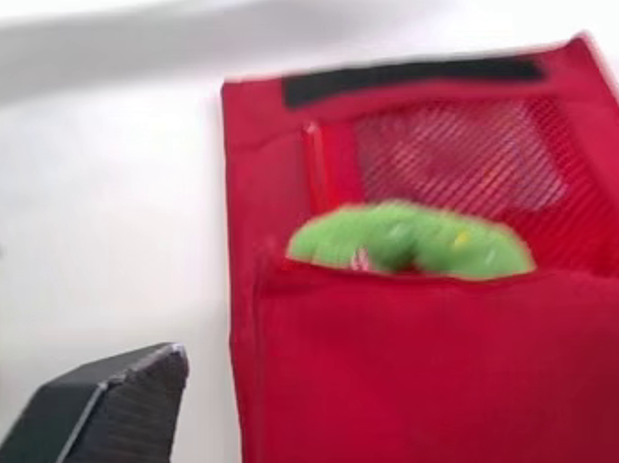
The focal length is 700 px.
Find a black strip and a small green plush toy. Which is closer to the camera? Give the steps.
Black strip: pixel (305, 89), depth: about 32.4 cm
Small green plush toy: pixel (388, 236), depth: about 23.1 cm
Depths: 23.1 < 32.4
Answer: small green plush toy
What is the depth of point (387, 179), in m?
0.28
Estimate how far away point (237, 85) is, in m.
0.33
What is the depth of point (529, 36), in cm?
34.8
